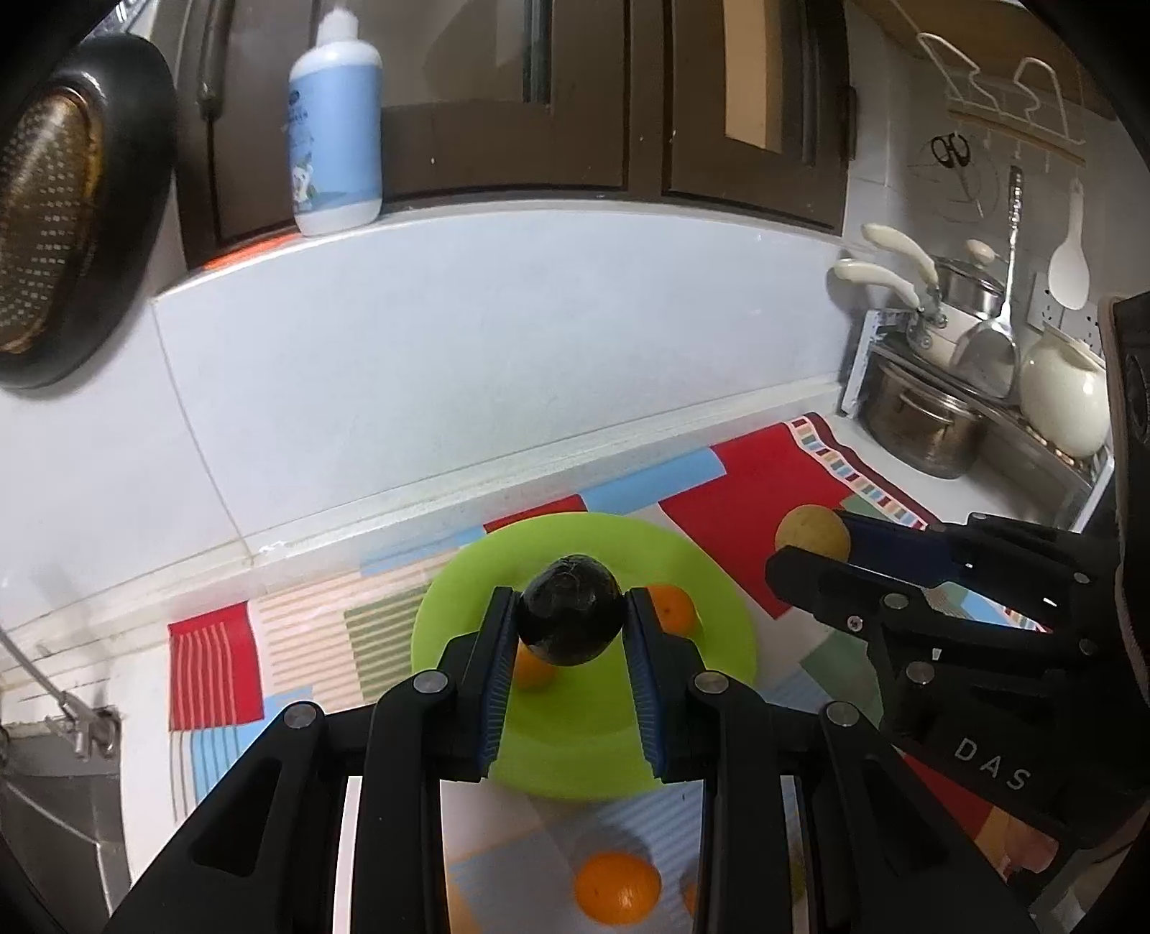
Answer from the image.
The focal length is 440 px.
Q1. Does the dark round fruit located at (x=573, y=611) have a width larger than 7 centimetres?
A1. no

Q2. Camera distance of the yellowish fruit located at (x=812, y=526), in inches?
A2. 5.1 inches

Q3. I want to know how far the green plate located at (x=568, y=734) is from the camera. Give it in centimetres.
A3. 22.2 centimetres

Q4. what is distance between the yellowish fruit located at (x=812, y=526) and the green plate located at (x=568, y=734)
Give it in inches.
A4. 6.9 inches

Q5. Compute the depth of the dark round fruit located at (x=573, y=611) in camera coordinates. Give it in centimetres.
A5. 10.4 centimetres

